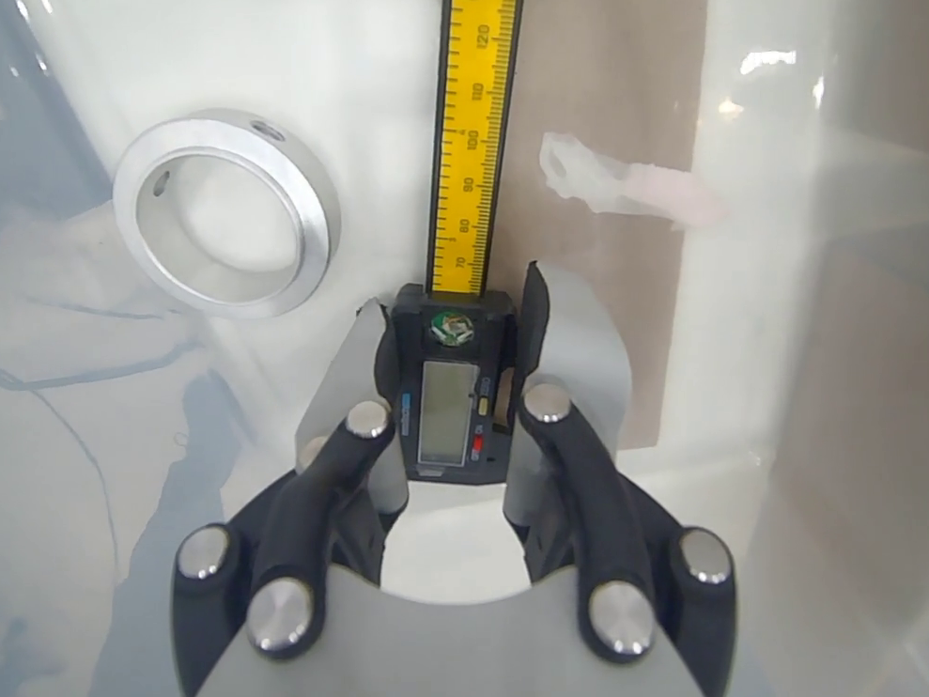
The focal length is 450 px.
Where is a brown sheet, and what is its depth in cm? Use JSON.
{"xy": [612, 21], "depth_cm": 8.8}
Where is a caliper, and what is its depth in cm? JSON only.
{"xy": [483, 69], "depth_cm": 8.8}
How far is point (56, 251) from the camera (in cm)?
11.1
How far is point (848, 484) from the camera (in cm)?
12.3
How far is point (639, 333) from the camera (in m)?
0.127
